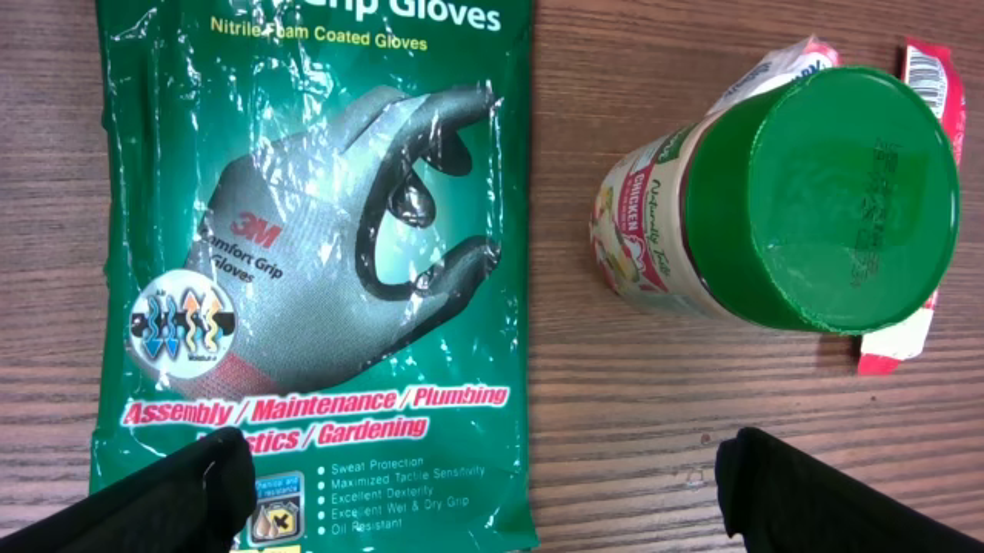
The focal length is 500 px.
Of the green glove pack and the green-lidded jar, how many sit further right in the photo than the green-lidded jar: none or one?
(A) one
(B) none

B

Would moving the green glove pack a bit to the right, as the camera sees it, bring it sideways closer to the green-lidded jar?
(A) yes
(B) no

A

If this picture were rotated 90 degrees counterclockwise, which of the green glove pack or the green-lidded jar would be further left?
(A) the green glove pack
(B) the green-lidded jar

A

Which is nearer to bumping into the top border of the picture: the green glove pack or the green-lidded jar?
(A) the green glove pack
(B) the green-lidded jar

A

